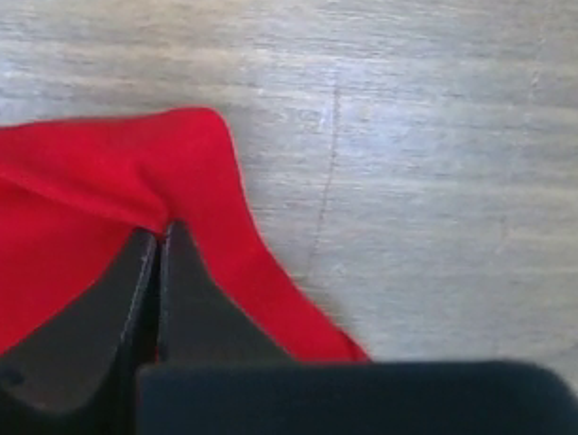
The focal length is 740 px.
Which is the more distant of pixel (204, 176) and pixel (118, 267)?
pixel (204, 176)
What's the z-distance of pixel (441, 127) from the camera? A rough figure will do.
roughly 0.18 m
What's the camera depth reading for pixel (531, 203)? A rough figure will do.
roughly 0.19 m
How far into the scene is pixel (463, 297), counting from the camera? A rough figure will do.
roughly 0.19 m
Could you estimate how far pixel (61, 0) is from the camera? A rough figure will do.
roughly 0.17 m
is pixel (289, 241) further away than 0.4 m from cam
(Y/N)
N
